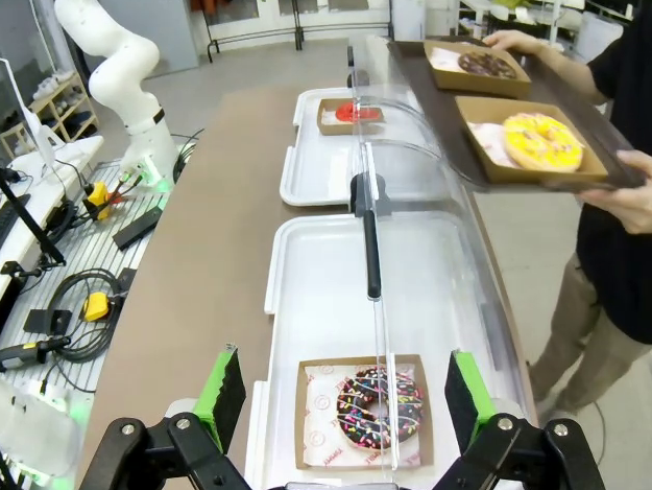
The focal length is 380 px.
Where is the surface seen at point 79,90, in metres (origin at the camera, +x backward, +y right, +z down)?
(-2.907, -2.391, -1.517)

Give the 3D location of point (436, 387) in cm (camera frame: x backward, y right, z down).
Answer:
(-41.5, 13.2, 16.8)

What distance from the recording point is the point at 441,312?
1.601ft

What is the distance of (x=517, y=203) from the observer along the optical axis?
1.884 m

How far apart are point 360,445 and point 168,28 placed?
14.241 feet

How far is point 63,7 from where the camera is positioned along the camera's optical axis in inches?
23.48

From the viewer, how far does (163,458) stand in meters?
0.087

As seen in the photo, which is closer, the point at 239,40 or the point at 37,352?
the point at 37,352

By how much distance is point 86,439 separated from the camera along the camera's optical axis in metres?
0.397

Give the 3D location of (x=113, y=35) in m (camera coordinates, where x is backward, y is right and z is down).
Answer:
(-0.727, -0.525, -0.522)

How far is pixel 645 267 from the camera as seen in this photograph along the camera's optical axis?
1.470 feet

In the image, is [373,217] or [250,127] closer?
[373,217]

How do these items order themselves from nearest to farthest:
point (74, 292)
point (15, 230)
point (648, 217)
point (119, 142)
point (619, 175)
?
point (648, 217) → point (619, 175) → point (74, 292) → point (15, 230) → point (119, 142)

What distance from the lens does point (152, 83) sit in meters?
3.738

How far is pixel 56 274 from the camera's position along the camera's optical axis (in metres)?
0.817

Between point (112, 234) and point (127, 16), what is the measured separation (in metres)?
3.731

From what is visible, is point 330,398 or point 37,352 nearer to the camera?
point 330,398

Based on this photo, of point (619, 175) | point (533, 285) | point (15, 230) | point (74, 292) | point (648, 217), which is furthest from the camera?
point (533, 285)

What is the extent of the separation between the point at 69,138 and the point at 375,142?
3420 mm

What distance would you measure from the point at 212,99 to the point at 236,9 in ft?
4.967

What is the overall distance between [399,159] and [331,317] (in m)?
0.225

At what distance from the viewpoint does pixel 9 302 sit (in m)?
0.749

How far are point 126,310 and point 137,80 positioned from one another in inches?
23.63
